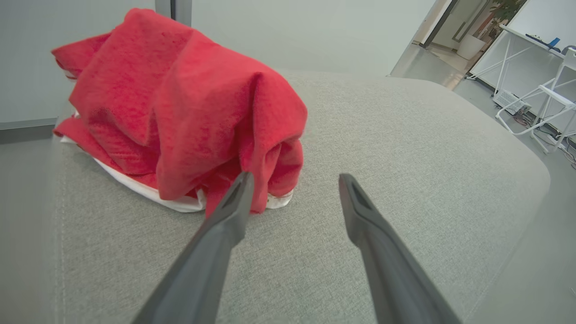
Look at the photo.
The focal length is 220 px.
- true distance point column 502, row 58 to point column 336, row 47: 286.3 cm.
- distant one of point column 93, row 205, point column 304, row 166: Point column 304, row 166.
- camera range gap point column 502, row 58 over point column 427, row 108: 187.9 cm.
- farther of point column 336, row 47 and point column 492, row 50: Point column 492, row 50.
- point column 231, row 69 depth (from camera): 11.6 cm.
